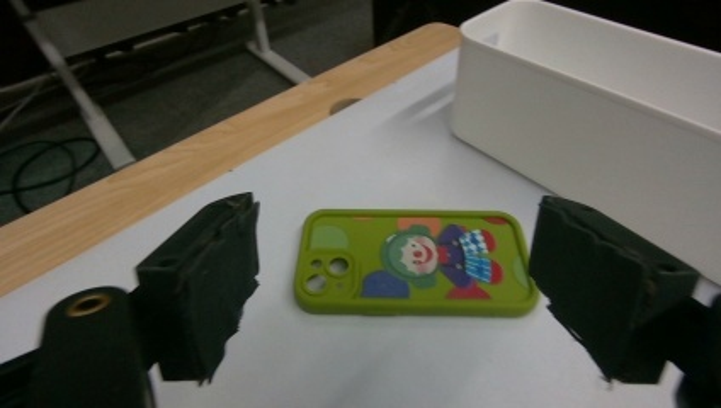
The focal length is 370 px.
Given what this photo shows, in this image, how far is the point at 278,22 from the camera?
200.6 cm

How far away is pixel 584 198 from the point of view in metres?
0.266

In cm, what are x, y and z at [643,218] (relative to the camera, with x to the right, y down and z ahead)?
(18.5, 0.9, 24.0)

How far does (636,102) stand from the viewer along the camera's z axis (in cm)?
20.6

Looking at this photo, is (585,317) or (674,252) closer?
(585,317)

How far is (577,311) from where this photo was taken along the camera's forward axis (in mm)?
84

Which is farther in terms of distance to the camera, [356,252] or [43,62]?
[43,62]

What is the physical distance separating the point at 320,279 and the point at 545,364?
13.7 centimetres

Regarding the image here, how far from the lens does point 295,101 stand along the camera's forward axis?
415 mm

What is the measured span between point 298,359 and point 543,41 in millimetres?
313

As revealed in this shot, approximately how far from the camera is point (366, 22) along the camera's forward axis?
2.006 m

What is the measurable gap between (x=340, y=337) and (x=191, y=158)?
23.8 centimetres

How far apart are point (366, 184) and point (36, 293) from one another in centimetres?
23.6

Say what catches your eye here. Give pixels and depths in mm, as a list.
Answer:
- phone [417, 259]: 239 mm

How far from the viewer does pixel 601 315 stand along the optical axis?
3.00 inches

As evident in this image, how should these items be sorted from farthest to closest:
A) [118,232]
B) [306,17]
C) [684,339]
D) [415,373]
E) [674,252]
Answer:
[306,17]
[118,232]
[674,252]
[415,373]
[684,339]

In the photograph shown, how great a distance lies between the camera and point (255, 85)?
159.9 centimetres

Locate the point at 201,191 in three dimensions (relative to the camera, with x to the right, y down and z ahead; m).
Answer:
(-0.128, -0.011, 0.297)
